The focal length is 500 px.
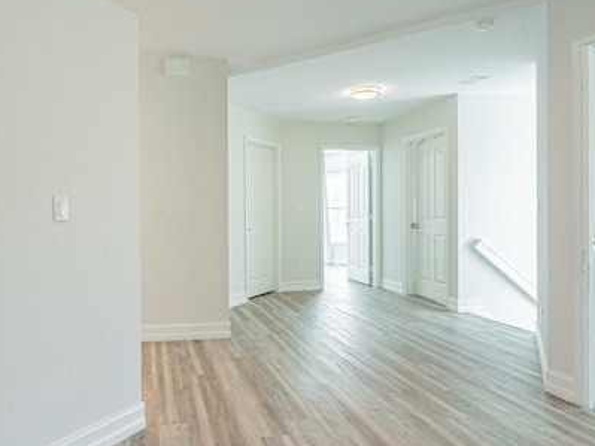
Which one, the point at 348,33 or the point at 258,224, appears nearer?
the point at 348,33

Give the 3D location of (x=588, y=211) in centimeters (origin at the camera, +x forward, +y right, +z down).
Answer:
(315, 166, -7)

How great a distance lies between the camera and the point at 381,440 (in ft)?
8.43

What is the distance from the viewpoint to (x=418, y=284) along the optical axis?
24.0 ft

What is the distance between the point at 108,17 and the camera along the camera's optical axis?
2.38 metres

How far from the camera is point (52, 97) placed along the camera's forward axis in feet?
6.80

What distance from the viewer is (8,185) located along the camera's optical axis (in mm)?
1860

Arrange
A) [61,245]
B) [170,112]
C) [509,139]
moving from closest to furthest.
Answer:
[61,245] < [170,112] < [509,139]

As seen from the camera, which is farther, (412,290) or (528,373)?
(412,290)

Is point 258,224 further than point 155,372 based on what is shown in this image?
Yes

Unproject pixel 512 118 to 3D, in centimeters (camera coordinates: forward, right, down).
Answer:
(652, 258, -127)

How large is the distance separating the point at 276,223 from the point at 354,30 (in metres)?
3.78

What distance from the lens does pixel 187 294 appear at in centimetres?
453

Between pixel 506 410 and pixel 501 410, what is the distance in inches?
1.0

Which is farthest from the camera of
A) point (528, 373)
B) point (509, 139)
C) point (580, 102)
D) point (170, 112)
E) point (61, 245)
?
point (509, 139)

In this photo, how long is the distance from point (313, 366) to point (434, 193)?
379 centimetres

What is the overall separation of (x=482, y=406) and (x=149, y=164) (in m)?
3.22

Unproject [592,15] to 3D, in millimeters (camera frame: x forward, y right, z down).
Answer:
(3110, 1653, -1177)

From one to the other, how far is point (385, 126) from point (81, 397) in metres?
6.72

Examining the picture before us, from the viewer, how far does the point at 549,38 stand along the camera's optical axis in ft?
11.3

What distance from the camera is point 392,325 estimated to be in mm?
5323

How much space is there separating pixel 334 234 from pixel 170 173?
8.36 metres

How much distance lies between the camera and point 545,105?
4216 mm
